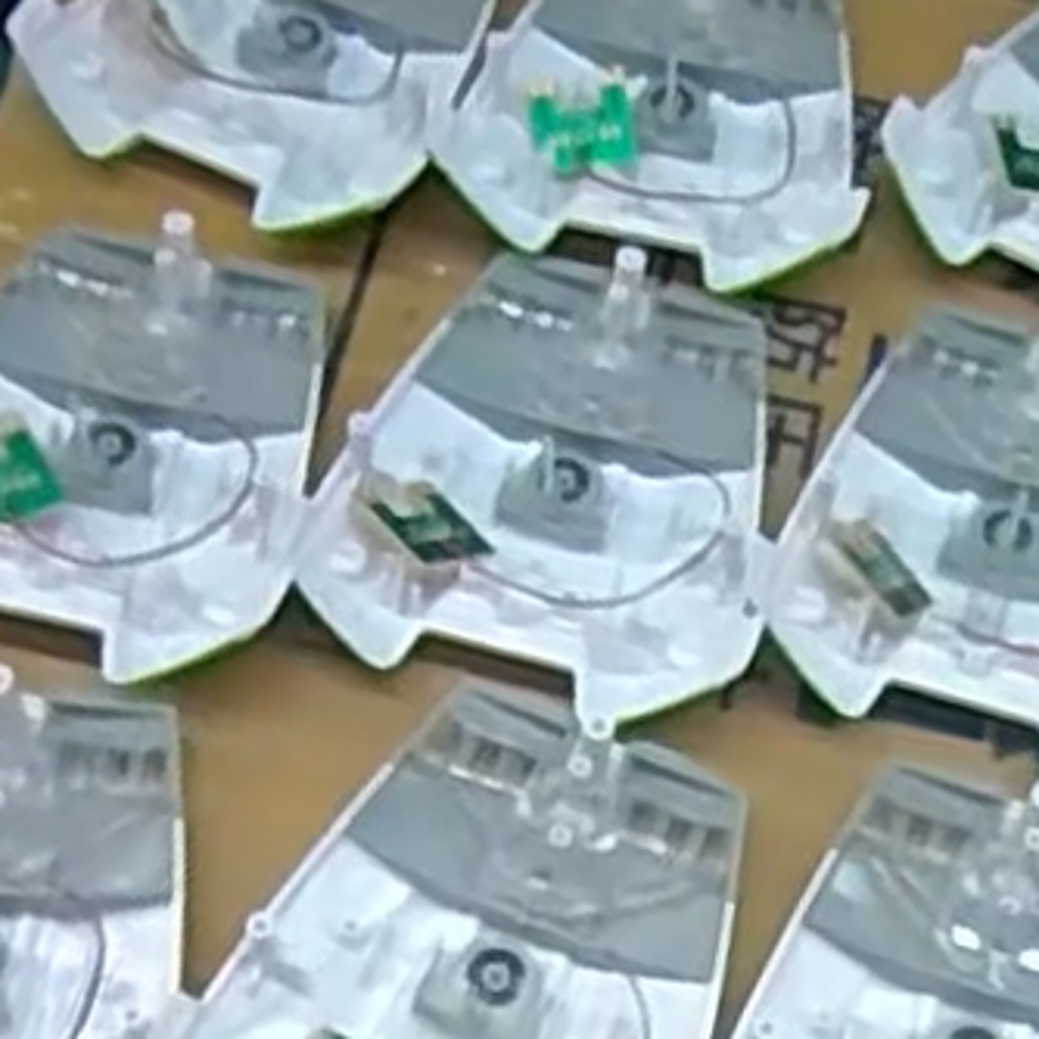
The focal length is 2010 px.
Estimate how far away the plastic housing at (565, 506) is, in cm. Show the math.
Opposite edges: (622, 248), (622, 724)
Real size ≈ 10.6 cm
Size in the image = 724 - 248 = 476 px
Distance = focal length * real size / size in the image = 2010 * 10.6 / 476 = 44.8 cm
